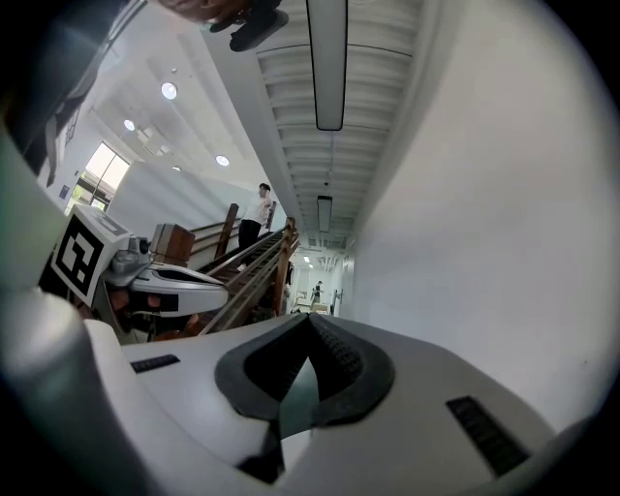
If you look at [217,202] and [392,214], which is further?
[217,202]

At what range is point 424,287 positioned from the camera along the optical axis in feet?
2.076

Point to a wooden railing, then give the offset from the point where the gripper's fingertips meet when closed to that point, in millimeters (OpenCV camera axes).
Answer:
(257,261), offset (-632, 126, 1514)

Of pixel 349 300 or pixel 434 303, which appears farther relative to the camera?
pixel 349 300

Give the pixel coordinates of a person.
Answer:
(259, 215)

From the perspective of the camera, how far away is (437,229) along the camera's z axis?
575 millimetres

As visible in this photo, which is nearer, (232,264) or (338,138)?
(232,264)

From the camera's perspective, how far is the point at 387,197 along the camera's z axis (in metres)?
1.237

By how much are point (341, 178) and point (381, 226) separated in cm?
92.9

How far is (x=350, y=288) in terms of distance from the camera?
2.571 m

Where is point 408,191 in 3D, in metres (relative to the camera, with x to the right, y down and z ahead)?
(0.651, -0.370, 0.862)

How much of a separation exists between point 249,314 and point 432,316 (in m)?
1.869

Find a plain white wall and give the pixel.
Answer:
(484, 242)

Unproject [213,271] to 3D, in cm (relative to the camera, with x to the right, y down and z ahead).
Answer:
(-70.2, 18.6, 91.4)

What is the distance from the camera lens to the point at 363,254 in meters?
1.989

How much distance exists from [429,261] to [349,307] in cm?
206.7

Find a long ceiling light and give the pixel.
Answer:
(327, 58)

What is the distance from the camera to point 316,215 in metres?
3.075

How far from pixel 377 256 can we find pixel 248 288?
1400 millimetres

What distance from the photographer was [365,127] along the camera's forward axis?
112.7 centimetres

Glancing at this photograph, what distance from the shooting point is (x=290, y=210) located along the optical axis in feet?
8.367
